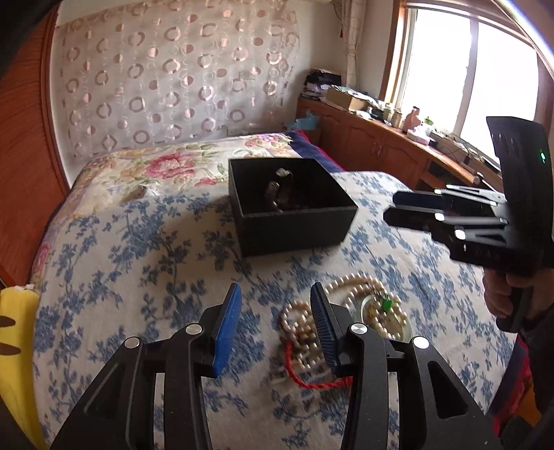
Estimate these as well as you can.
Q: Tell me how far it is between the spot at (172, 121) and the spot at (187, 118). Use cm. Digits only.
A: 13.7
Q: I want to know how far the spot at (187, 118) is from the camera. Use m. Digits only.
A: 1.599
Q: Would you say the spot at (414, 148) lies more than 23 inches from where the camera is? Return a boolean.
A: True
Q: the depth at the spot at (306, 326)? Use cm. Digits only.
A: 16.3
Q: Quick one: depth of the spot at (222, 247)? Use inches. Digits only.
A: 9.1
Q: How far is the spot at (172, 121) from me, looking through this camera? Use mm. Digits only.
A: 1549
